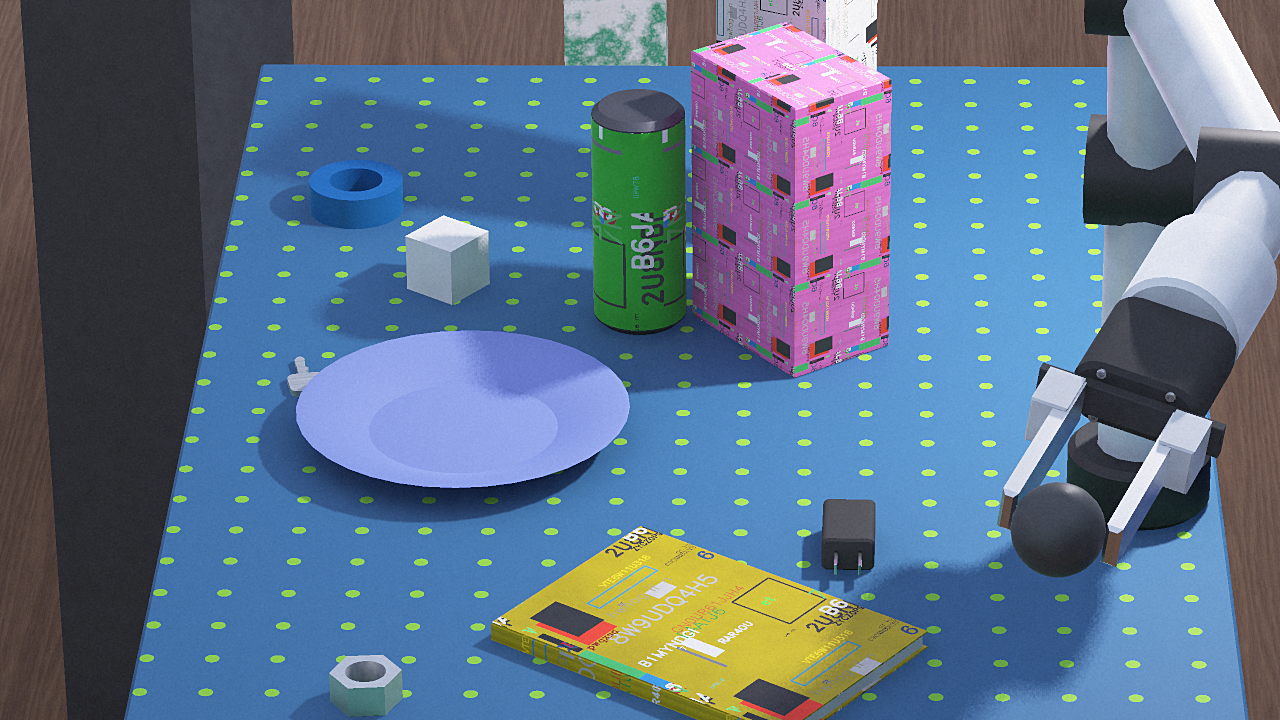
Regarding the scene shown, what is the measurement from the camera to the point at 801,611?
2953 mm

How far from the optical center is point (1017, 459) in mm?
3117

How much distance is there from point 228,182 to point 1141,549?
160.7cm

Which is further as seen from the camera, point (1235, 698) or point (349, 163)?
point (349, 163)

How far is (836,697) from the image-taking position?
2882mm

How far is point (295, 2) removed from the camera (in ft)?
19.516

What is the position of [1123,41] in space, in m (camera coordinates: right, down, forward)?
(0.247, -0.163, 2.913)

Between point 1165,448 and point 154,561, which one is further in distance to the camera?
point 154,561

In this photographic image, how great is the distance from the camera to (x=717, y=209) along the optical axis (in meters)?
3.220

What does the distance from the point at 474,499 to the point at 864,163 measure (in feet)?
0.975

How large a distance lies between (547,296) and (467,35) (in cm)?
259.3

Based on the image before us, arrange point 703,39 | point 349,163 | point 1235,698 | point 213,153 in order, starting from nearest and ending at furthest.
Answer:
1. point 1235,698
2. point 349,163
3. point 213,153
4. point 703,39

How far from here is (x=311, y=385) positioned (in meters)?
3.166

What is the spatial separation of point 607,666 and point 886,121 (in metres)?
0.421

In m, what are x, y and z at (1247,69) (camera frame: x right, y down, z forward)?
(0.302, -0.144, 2.829)

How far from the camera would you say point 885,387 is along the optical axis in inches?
125.72

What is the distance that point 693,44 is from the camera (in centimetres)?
584.5
